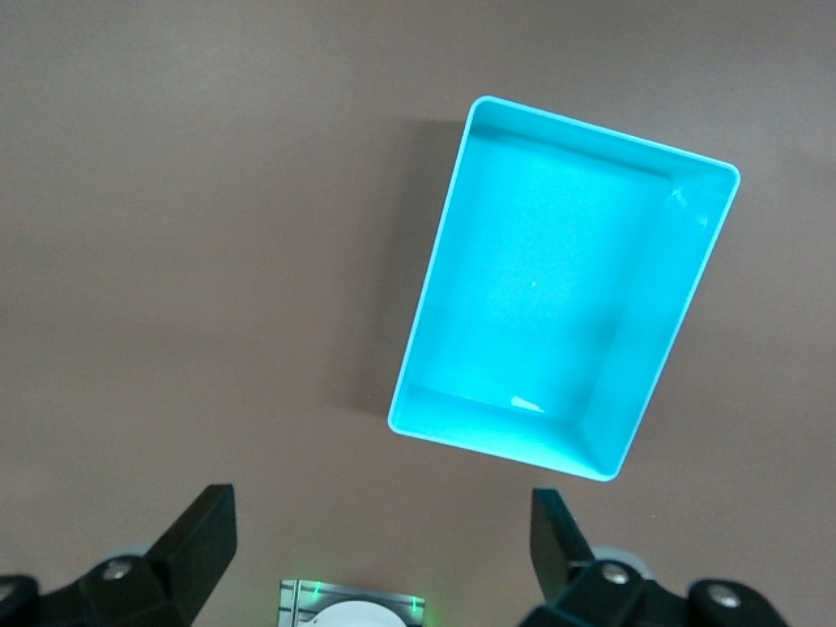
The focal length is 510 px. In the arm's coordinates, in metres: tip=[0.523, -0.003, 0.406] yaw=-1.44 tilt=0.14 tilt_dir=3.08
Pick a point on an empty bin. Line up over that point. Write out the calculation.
Empty bin: at (444, 288)
Going straight down, the gripper lands at: (416, 278)
Error right in the picture ≈ 0.030 m
Error up in the picture ≈ -0.011 m
Picture right, in the arm's axes = (cos(yaw), sin(yaw)) = (cos(-1.44), sin(-1.44)) = (0.130, -0.991)
Picture up, in the arm's axes = (-sin(yaw), cos(yaw)) = (0.991, 0.130)
Move = error right × picture right + error up × picture up = 0.030 × (0.130, -0.991) + (-0.011) × (0.991, 0.130) = (-0.007, -0.031) m
Target = tip + move = (0.523, -0.003) + (-0.007, -0.031) = (0.516, -0.034) m
Distance to move = √((-0.007)² + (-0.031)²) = 0.032 m
Lined up to begin with (within 0.02 m)? 0.032 ≥ 0.02, so no
